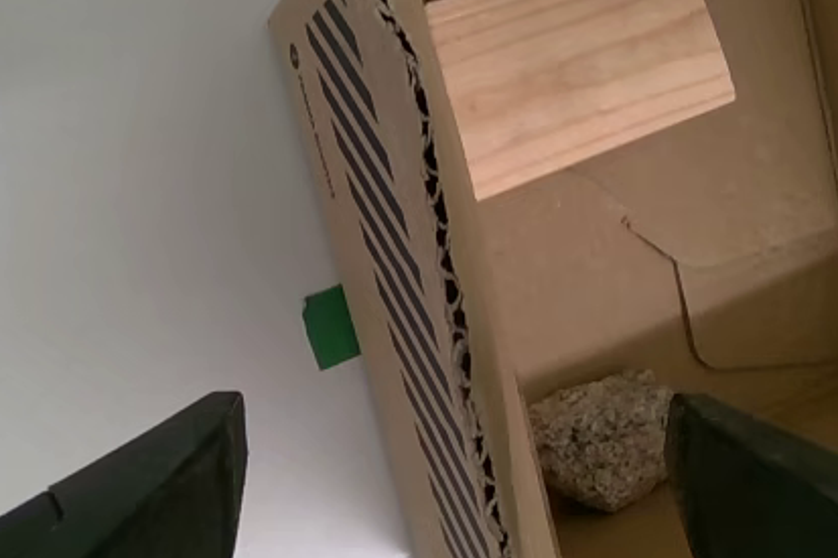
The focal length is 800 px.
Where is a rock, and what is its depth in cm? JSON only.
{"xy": [599, 431], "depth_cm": 27.7}
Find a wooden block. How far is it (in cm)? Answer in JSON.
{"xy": [573, 59], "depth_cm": 25.1}
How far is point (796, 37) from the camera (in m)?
0.333
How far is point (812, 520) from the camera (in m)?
0.075
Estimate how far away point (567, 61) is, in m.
0.251
